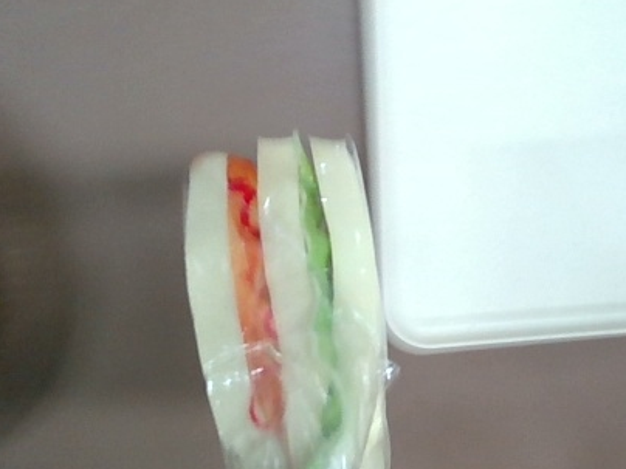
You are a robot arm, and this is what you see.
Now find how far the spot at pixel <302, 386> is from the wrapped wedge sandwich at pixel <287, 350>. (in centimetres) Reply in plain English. The real-world distance between the wrapped wedge sandwich at pixel <287, 350> and the spot at pixel <302, 386> is approximately 1 cm.
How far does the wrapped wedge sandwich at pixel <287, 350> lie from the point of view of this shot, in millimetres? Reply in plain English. Relative to the camera, the wrapped wedge sandwich at pixel <287, 350> sits at a depth of 134 mm.
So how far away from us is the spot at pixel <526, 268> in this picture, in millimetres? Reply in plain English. The spot at pixel <526, 268> lies at roughly 393 mm from the camera.
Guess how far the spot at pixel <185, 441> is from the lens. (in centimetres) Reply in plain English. The depth of the spot at pixel <185, 441> is 43 cm.
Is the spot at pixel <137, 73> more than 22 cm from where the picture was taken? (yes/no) Yes.
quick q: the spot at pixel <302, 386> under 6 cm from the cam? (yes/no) No.
